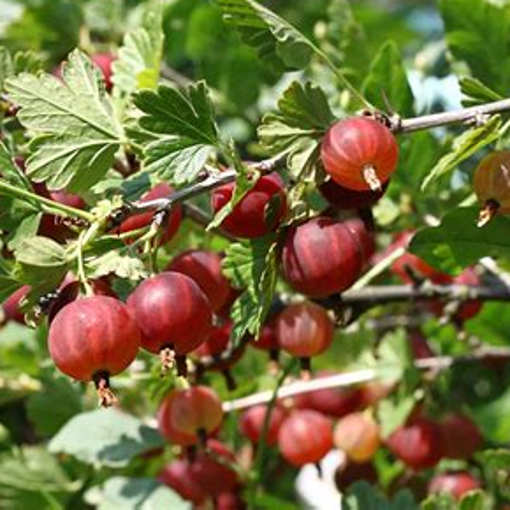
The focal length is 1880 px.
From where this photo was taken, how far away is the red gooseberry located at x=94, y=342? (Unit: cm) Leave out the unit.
35.2
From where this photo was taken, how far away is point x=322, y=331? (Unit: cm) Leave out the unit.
41.8
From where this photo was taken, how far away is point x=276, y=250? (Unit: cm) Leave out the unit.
38.4
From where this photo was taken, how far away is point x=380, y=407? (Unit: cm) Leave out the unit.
49.9
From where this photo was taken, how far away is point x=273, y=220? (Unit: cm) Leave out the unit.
38.6
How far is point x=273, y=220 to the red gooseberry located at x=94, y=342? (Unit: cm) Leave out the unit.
5.4
